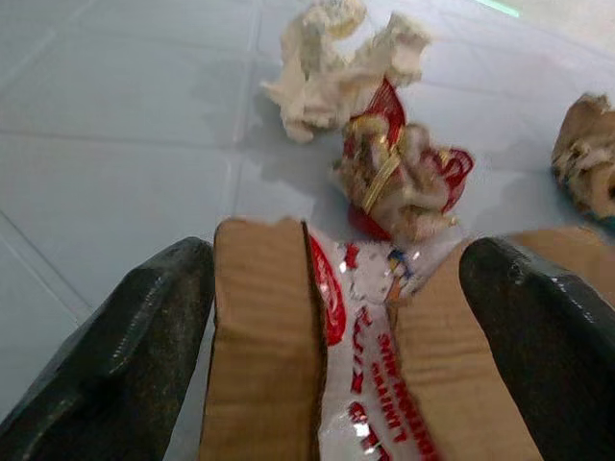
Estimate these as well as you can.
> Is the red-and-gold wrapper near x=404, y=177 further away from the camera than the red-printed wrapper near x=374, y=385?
yes
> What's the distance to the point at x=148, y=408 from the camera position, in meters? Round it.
0.06
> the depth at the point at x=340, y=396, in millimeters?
111
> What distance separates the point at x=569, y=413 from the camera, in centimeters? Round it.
6
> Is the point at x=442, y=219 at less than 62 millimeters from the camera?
no
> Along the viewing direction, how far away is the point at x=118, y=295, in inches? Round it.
3
